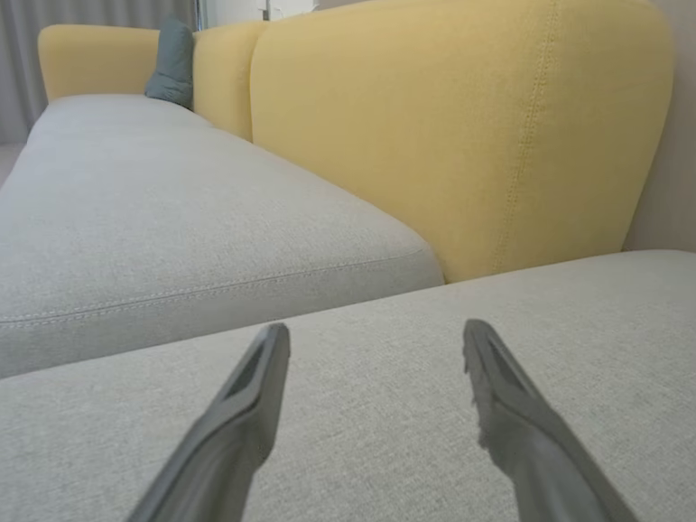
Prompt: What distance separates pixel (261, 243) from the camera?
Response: Around 525mm.

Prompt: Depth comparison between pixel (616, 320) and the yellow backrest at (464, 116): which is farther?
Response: The yellow backrest at (464, 116).

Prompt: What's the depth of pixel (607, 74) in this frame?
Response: Around 532mm.

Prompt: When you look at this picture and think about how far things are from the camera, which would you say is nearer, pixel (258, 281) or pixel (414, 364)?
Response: Pixel (414, 364).

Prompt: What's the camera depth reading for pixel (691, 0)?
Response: Around 608mm.

